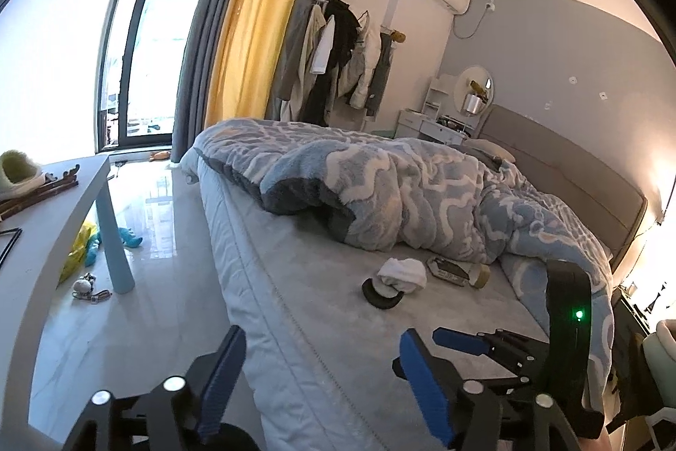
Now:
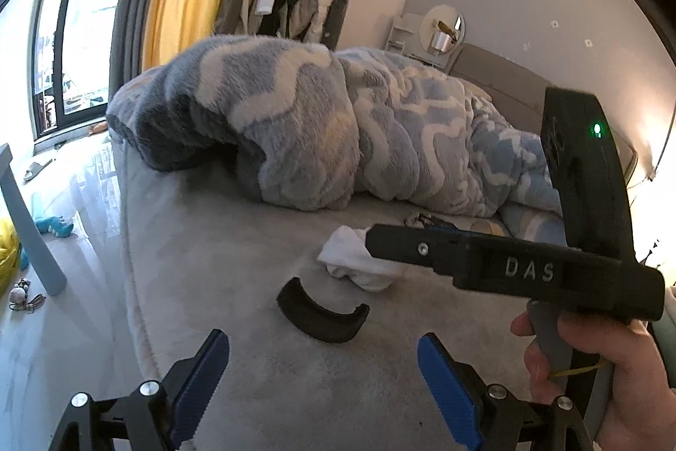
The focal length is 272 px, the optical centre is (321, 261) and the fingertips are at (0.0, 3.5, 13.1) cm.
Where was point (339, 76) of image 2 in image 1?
[394, 174]
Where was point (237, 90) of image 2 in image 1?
[347, 183]
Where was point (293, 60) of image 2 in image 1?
[373, 166]
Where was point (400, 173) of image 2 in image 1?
[424, 231]
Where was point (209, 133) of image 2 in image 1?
[326, 201]
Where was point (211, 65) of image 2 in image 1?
[332, 165]
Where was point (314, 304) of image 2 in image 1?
[377, 292]
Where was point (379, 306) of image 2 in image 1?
[408, 300]
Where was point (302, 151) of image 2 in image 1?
[375, 217]
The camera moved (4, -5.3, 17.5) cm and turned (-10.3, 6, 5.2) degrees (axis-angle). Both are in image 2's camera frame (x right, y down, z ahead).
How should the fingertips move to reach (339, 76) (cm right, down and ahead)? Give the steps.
In image 1: (394, 174)
Lens distortion: too large to triangulate
Depth ≈ 18.4 cm
Right of the camera ≈ 1.4 cm
Down from the camera ≈ -15.0 cm
From the fingertips = (right, down, depth) - fingertips = (1.4, -15.0, 18.4) - (0.0, 3.5, 13.1) = (1.4, -18.5, 5.3) cm
Between the fingers? no
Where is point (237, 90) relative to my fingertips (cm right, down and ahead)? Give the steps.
In image 1: (347, 183)
Lens distortion: too large to triangulate
Depth ≈ 14.4 cm
Right of the camera ≈ -5.4 cm
Down from the camera ≈ -11.0 cm
From the fingertips = (right, down, depth) - fingertips = (-5.4, -11.0, 14.4) - (0.0, 3.5, 13.1) = (-5.4, -14.5, 1.3) cm
Between the fingers? no
